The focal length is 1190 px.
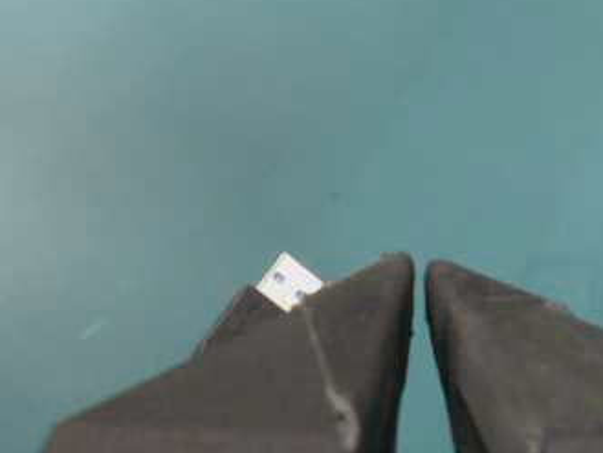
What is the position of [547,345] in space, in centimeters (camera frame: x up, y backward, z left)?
(-1.0, -9.8, -2.0)

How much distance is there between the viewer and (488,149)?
11.70 inches

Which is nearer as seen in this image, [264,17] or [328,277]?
[328,277]

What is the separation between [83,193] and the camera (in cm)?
26.8

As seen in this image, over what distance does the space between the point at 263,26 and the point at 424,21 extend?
45mm

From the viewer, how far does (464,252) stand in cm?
27.7

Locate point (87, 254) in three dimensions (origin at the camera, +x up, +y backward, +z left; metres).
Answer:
(-0.006, -0.258, 0.046)

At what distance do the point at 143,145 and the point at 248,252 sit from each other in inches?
1.44

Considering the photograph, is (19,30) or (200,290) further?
(19,30)

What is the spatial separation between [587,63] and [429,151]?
2.36 inches

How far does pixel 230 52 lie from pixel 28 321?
9.1 centimetres

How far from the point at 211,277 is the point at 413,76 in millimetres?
84

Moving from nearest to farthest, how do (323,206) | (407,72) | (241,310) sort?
(241,310) < (323,206) < (407,72)

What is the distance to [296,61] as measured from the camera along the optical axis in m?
0.303

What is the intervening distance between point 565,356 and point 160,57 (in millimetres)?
215

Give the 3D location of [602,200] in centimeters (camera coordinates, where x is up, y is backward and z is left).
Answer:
(0.6, -29.3, -7.5)

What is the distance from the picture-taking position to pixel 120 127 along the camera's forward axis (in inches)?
11.05

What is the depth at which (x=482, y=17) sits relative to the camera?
0.325 m

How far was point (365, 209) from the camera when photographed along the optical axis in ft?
0.916

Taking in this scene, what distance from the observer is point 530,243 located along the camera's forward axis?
282mm

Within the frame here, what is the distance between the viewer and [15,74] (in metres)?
0.284

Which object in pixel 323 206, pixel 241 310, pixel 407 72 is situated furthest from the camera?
pixel 407 72
